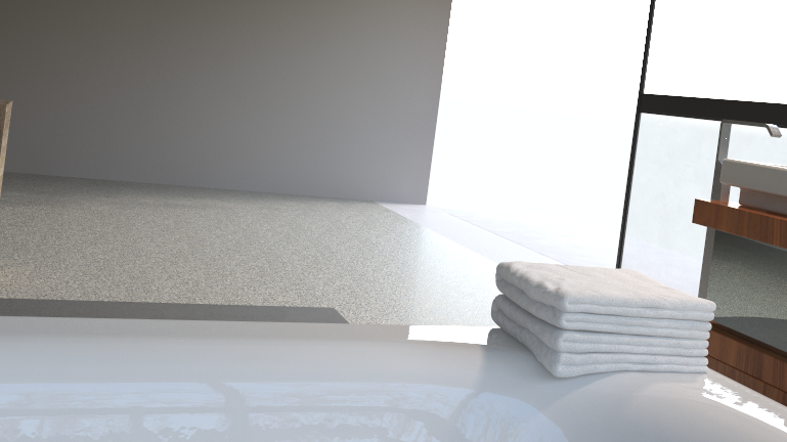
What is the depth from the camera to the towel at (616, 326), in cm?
170.6
